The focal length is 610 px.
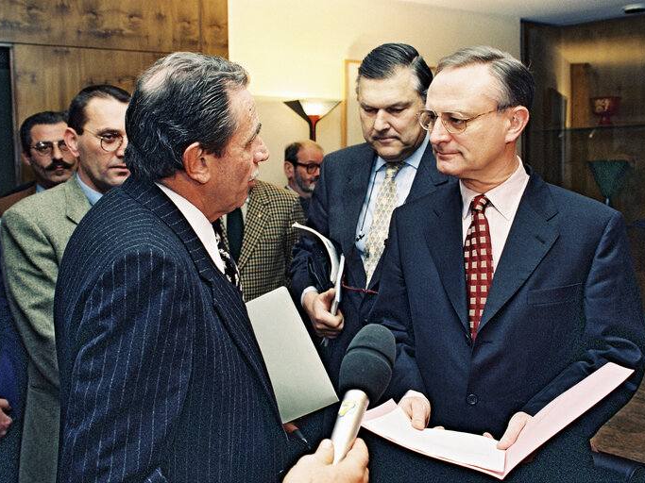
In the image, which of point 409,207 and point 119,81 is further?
point 119,81

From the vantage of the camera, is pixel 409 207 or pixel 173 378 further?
pixel 409 207

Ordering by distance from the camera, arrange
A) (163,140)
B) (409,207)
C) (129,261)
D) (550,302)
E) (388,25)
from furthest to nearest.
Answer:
(388,25)
(409,207)
(550,302)
(163,140)
(129,261)

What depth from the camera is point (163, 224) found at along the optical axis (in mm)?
1080

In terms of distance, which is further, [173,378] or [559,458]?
[559,458]

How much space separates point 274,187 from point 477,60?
66.0 inches

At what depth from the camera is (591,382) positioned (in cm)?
124

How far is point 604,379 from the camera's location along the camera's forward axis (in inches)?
48.5

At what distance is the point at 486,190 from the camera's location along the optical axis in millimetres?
1661

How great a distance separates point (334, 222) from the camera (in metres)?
2.23

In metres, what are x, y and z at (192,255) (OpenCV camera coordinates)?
(-0.23, 0.02, 1.08)

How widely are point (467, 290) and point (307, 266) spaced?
81 cm

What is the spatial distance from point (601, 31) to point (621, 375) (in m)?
5.14

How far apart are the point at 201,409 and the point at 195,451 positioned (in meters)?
0.07

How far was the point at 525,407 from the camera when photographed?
1.49m

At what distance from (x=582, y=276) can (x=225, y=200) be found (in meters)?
0.90

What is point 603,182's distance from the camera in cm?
518

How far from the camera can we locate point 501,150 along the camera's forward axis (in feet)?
5.30

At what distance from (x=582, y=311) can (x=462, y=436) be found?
0.47 meters

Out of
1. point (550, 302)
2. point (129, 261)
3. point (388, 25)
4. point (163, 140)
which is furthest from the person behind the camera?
point (388, 25)

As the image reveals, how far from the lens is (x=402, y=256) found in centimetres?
174

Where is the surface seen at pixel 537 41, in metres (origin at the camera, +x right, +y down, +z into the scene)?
(2.11, -1.96, 5.99)

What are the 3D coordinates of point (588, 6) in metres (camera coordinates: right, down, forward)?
(2.37, -2.10, 5.45)
